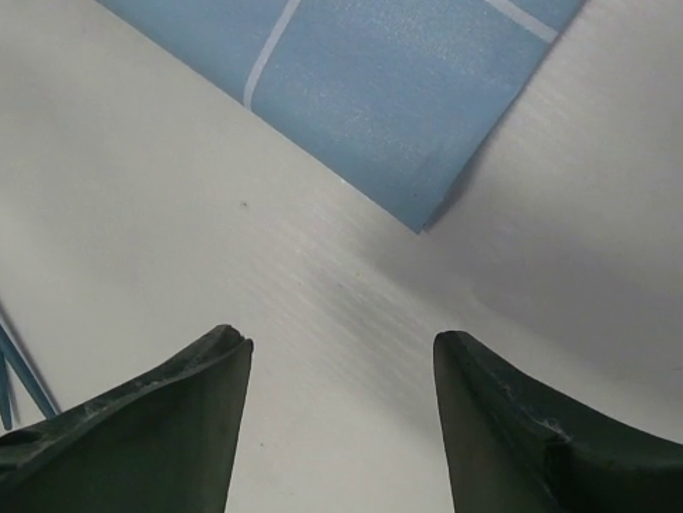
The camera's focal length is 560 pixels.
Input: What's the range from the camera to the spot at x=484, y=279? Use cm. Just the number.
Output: 16.4
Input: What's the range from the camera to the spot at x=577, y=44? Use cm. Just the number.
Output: 13.1
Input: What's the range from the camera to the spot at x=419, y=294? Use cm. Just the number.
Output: 17.7
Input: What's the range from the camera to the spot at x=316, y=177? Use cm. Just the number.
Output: 18.0
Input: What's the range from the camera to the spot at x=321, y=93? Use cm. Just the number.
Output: 15.7
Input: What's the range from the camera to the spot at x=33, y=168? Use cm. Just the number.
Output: 24.8
